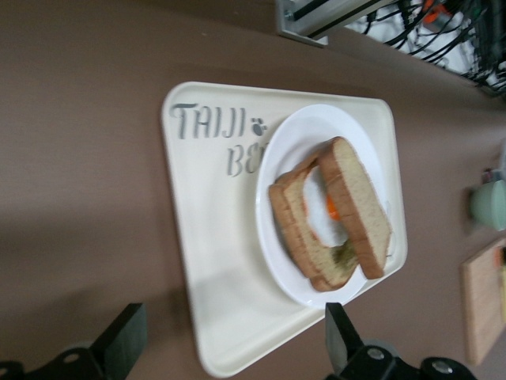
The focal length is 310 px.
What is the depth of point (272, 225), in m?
0.323
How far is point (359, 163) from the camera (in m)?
0.328
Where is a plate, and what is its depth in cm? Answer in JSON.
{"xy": [304, 131], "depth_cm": 34.9}
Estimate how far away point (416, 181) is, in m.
0.548
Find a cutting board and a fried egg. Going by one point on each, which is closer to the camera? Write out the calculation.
Cutting board: at (480, 271), depth ≈ 71.8 cm
Fried egg: at (329, 231), depth ≈ 33.1 cm
Compare the depths: 33.1 < 71.8
Answer: fried egg
